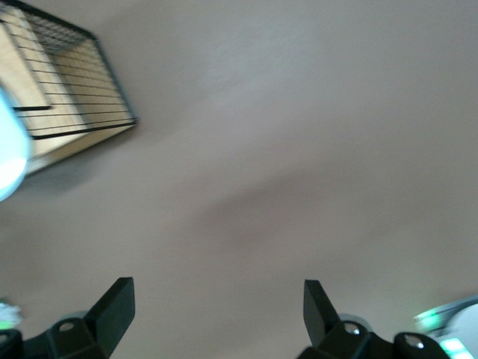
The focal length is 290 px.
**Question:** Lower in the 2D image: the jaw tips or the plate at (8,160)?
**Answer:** The jaw tips

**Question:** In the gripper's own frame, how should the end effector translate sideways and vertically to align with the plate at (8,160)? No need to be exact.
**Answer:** Left by 28 centimeters and up by 6 centimeters

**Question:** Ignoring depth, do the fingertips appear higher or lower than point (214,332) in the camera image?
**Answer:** Higher

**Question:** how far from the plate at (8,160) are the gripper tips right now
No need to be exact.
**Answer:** Approximately 36 centimeters

